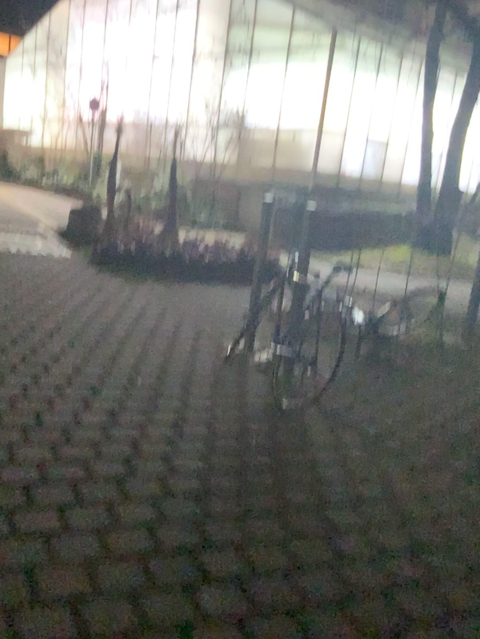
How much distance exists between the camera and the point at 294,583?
101 inches

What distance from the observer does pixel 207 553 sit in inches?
104

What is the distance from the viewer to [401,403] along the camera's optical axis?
194 inches

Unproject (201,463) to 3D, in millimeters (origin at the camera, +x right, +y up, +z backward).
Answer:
(-190, -707, -3447)

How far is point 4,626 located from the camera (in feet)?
6.76

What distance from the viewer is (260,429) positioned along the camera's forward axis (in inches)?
159

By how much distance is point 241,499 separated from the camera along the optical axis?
123 inches

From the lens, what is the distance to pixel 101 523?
2.73 metres

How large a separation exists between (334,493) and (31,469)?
1404 millimetres

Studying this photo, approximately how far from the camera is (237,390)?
470 centimetres

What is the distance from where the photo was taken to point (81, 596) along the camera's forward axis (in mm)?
2265

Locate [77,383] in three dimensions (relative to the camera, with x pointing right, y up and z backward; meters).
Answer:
(-0.99, -0.39, -4.29)

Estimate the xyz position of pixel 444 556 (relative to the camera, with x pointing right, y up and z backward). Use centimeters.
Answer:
(84, -98, -294)
